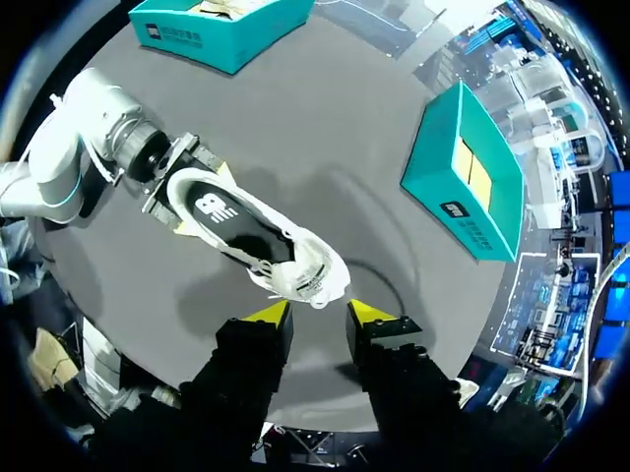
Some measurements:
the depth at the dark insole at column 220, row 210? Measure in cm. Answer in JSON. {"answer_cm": 26.7}
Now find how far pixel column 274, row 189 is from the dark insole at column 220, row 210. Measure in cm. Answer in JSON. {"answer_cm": 9.8}
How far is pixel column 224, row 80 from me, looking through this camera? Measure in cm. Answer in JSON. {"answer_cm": 30.6}
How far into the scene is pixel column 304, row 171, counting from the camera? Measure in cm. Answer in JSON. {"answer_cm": 34.8}
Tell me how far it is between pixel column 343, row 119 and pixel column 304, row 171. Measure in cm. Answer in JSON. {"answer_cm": 14.1}
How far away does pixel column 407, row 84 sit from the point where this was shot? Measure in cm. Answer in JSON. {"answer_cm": 43.7}
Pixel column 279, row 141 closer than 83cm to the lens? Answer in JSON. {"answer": true}
